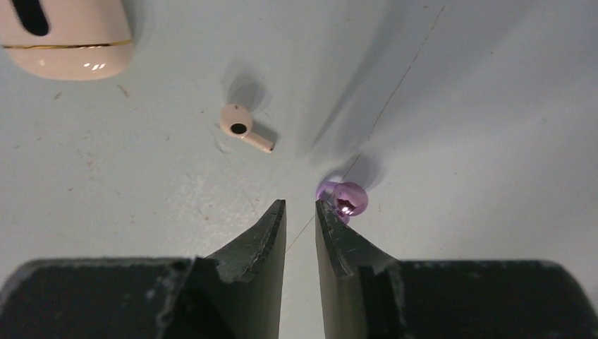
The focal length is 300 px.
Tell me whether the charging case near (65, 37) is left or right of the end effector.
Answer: left
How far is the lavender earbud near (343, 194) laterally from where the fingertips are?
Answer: right: 23mm
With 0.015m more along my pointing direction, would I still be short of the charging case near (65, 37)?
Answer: yes
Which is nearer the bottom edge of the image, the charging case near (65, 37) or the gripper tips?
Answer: the gripper tips
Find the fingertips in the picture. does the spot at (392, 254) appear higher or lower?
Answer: lower
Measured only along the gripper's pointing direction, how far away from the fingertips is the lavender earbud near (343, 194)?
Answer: ~10mm
